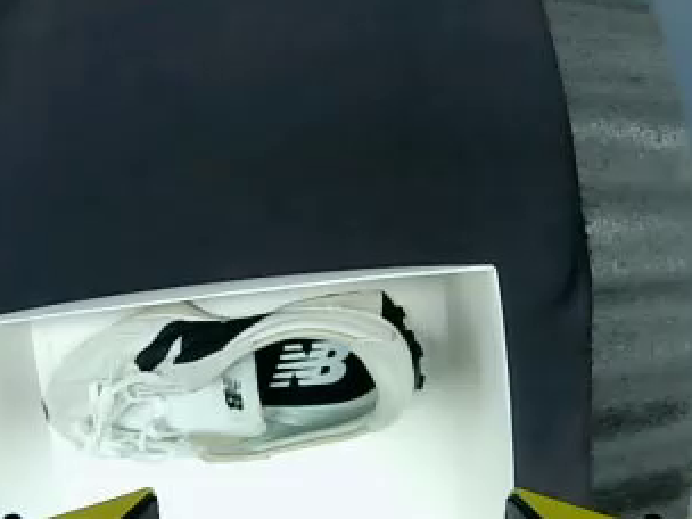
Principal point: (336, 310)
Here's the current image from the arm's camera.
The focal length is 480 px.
Prompt: Give the shoe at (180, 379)'s coordinates in the camera frame, in cm, with axes x right, y down, z forward.
Response: (-9.7, 3.9, 29.2)

